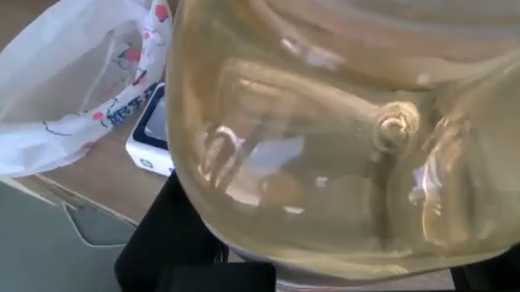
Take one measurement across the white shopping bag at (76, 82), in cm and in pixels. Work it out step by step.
Actual size ≈ 19.9 cm
Edge pixels: (28, 26), (113, 126)
Size in pixels = √((113 − 28)² + (126 − 26)²) = 131 px
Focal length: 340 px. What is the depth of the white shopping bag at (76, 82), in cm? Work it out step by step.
Depth = focal length × actual size ÷ size in pixels = 340 × 19.9 ÷ 131 = 51.6 cm
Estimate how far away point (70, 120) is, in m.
0.453
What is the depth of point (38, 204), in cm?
124.4
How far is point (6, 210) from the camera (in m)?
1.241
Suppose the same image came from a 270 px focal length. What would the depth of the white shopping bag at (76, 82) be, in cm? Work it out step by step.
Depth = focal length × actual size ÷ size in pixels = 270 × 19.9 ÷ 131 = 41.0 cm
